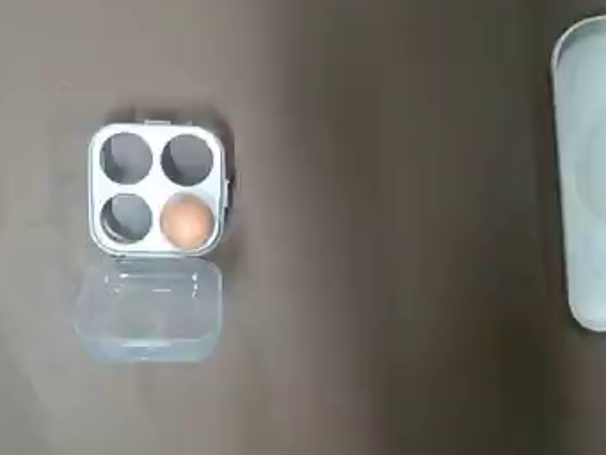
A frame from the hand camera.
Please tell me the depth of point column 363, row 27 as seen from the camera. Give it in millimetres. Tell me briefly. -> Somewhere near 562 millimetres.
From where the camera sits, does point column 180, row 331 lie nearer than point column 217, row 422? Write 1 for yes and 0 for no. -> 1
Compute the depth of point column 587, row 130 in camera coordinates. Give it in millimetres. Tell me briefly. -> Roughly 600 millimetres from the viewpoint.
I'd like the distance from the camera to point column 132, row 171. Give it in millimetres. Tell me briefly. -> It's roughly 539 millimetres from the lens.
